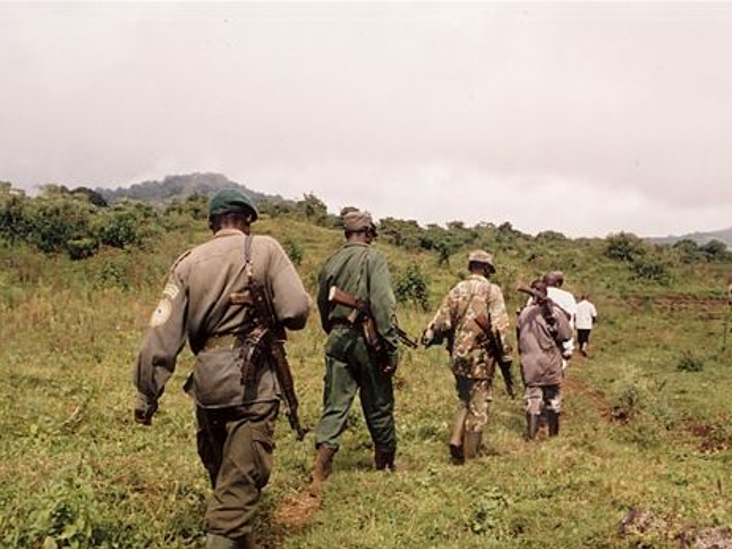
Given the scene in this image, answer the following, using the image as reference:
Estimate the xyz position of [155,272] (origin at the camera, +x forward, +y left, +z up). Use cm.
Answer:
(1826, 536, 4)

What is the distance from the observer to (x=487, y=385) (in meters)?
7.20

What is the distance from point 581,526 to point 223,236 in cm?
314

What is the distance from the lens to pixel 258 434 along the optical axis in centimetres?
427

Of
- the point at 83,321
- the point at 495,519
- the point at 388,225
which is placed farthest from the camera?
the point at 388,225

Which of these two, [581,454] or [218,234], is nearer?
[218,234]

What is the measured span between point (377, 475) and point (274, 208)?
3216 centimetres

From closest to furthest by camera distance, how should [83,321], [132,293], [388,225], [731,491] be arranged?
[731,491] < [83,321] < [132,293] < [388,225]

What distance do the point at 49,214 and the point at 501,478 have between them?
61.1ft

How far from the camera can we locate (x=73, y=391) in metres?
8.81

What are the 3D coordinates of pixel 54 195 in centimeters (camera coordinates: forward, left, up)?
(2502, 1093, 277)

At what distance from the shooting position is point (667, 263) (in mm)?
34571

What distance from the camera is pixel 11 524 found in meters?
4.44

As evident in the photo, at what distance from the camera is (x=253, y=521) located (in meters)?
4.56

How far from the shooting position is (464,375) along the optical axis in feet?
23.9

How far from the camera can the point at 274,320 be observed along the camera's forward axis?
4434mm

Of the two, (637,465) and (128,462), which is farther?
(637,465)

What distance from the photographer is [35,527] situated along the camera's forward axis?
13.7 ft

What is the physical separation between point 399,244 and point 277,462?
3038 cm

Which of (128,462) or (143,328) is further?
(143,328)

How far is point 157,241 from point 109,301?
8.25 meters

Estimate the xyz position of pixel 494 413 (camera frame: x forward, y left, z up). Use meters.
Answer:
(10.21, -1.79, -1.95)

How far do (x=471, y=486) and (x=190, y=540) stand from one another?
241 centimetres
